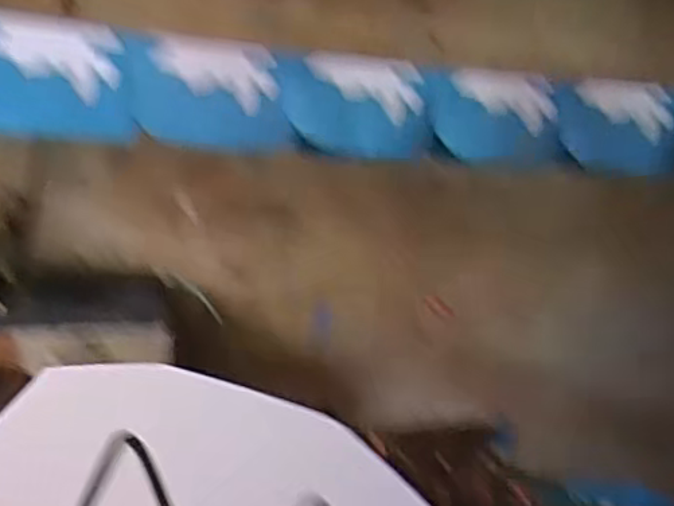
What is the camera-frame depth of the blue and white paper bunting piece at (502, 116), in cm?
97.9
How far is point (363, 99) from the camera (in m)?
0.920
